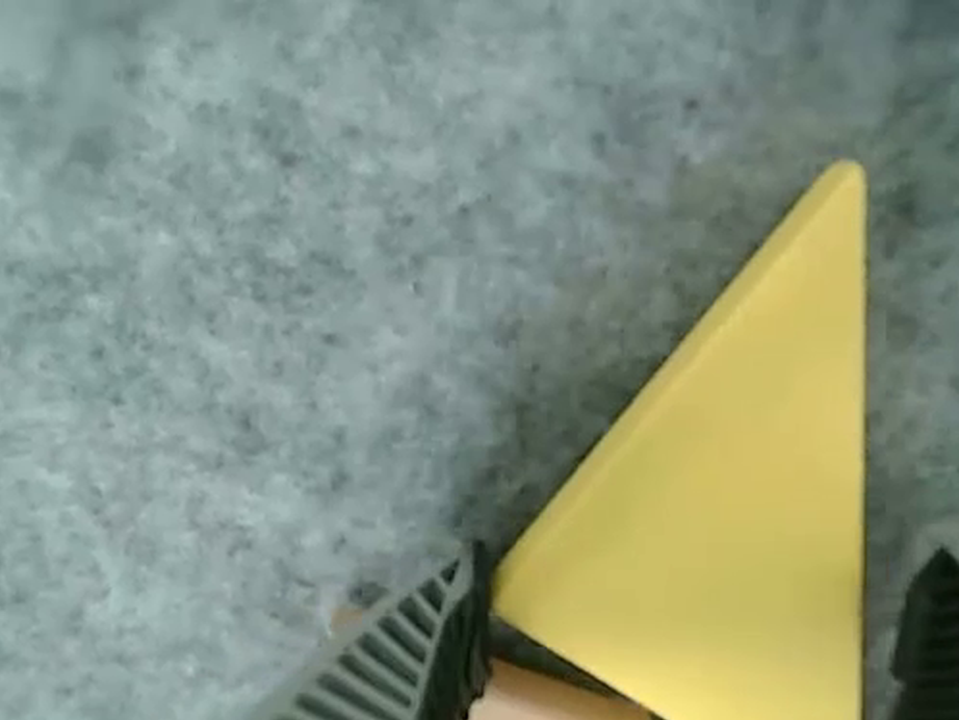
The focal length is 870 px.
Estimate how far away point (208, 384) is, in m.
0.115
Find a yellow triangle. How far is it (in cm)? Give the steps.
Pixel: (690, 568)
Edge pixels: (560, 490), (860, 494)
Apparent span = sqrt((860 - 560)^2 + (494 - 490)^2) = 300 px
True span ≈ 3.9 cm
Distance from the camera = focal length * true span / apparent span = 870 * 3.9 / 300 = 11.3 cm
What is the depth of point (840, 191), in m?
0.099
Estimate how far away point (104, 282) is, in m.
0.111
